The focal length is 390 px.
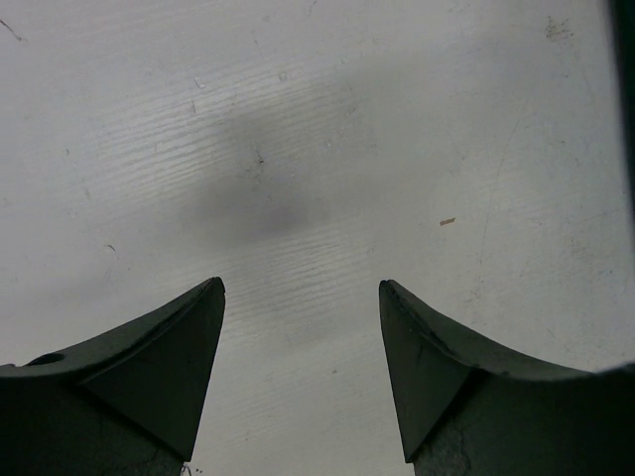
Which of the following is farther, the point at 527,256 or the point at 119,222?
the point at 527,256

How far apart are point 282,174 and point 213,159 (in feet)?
0.128

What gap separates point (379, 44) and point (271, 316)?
0.172 meters

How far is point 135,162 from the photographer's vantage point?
8.29 inches

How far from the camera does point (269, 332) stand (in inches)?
9.76

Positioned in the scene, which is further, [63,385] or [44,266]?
[44,266]

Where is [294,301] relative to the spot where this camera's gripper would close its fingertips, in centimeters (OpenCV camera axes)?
(-0.7, 2.1, 9.6)

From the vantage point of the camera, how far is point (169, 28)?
197mm

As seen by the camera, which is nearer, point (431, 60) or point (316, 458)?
point (431, 60)

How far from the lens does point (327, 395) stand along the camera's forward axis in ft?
0.873

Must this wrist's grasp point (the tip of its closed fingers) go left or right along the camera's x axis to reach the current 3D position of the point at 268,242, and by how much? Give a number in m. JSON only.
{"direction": "left", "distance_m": 0.022}

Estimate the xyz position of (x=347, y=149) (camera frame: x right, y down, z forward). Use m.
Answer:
(0.020, -0.053, 0.226)

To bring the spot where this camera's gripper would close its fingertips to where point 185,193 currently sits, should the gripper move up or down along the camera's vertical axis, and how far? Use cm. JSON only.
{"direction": "up", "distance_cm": 4.4}

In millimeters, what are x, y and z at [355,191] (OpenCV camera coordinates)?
(26, -30, 233)

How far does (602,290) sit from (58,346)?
0.369 meters

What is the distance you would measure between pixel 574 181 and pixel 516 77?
0.082 meters

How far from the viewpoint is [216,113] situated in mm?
211

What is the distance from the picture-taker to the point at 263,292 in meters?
0.240

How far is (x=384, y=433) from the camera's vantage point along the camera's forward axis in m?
0.281

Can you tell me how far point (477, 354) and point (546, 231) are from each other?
0.224 meters

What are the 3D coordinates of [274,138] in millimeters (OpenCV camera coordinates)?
(-22, -58, 219)

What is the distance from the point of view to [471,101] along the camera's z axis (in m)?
0.229

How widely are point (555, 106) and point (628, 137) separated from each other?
0.060 metres

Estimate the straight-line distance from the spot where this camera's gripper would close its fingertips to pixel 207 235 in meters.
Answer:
0.097

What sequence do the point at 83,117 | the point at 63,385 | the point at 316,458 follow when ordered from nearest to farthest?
1. the point at 63,385
2. the point at 83,117
3. the point at 316,458

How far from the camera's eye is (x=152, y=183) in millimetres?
215

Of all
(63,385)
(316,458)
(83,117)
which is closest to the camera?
(63,385)
